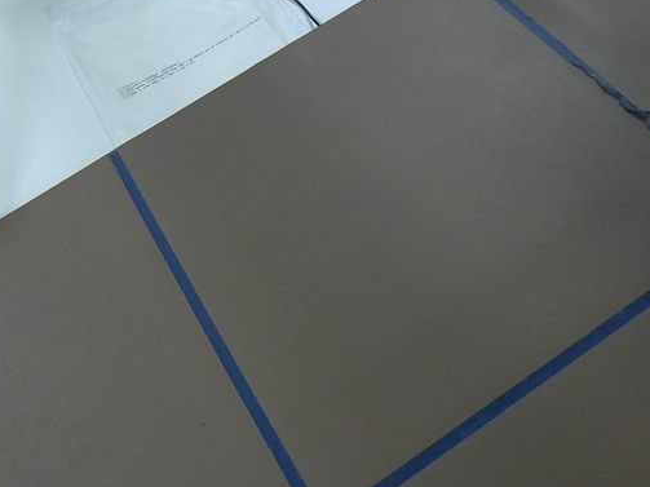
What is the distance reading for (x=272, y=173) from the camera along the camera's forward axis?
0.551 meters

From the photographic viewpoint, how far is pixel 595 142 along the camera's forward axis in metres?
0.506

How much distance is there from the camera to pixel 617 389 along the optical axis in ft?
1.371

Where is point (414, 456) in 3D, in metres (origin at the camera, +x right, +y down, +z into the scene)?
(0.063, 0.152, 0.423)

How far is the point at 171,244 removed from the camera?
53.7 centimetres

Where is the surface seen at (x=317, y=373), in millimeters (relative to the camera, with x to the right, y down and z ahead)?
(-6, 101, 462)

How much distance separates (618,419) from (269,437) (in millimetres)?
249

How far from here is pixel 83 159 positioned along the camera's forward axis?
741 millimetres

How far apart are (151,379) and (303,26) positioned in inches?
19.22

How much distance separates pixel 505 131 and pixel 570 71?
8.6 centimetres

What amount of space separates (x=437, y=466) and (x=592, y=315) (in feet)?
0.528

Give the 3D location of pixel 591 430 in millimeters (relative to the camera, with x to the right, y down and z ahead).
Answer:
(184, 130, 409)

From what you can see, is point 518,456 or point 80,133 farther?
point 80,133

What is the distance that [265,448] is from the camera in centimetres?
44.4

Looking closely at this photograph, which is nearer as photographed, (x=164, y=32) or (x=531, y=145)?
(x=531, y=145)

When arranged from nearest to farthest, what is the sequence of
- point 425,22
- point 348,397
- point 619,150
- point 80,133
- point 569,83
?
point 348,397 → point 619,150 → point 569,83 → point 425,22 → point 80,133

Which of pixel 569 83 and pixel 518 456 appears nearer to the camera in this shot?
pixel 518 456

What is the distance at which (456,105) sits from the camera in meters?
0.547

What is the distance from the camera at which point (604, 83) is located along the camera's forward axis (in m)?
0.529

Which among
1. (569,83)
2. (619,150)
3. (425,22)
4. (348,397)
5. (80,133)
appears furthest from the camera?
(80,133)

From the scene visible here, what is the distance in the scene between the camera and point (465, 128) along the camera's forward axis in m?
0.535

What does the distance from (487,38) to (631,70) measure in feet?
0.432

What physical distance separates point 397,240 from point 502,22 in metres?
0.251
